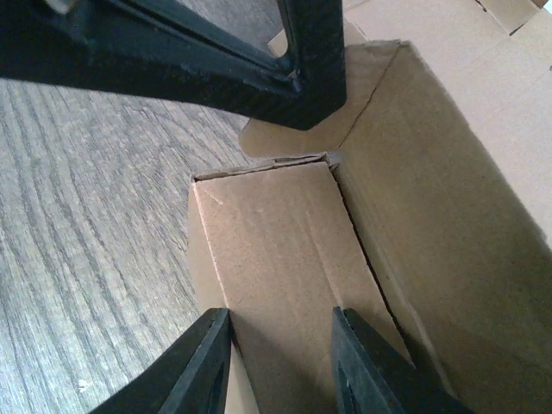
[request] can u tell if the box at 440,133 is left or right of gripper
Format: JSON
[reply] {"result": "right"}
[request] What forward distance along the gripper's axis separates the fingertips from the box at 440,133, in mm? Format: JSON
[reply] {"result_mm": 8}
